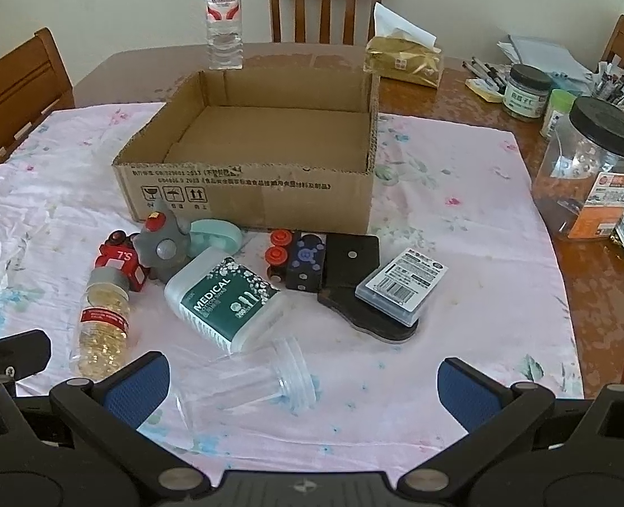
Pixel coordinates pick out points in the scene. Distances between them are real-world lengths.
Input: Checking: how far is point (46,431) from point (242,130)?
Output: 490mm
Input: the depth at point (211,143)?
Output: 500mm
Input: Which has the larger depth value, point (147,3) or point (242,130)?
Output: point (147,3)
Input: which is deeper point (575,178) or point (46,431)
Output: point (575,178)
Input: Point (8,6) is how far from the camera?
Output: 1216mm
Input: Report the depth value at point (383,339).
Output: 329mm
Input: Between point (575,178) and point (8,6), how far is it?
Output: 2074mm
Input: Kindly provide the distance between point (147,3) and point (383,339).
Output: 1540mm
